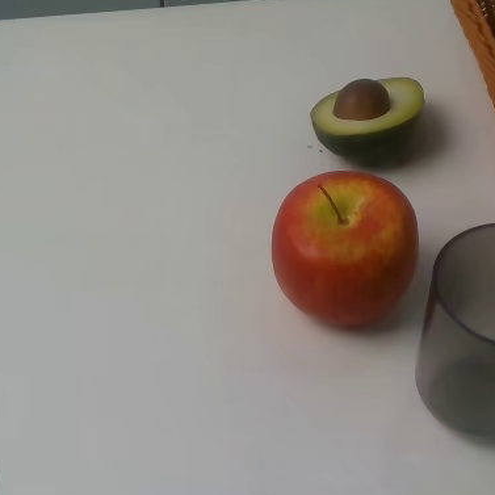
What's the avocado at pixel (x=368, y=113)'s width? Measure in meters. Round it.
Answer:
Approximately 0.07 meters
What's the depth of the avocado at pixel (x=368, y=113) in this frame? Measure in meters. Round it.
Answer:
Approximately 0.50 meters
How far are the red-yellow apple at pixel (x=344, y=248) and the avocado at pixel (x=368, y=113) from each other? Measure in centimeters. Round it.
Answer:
Approximately 13 centimeters
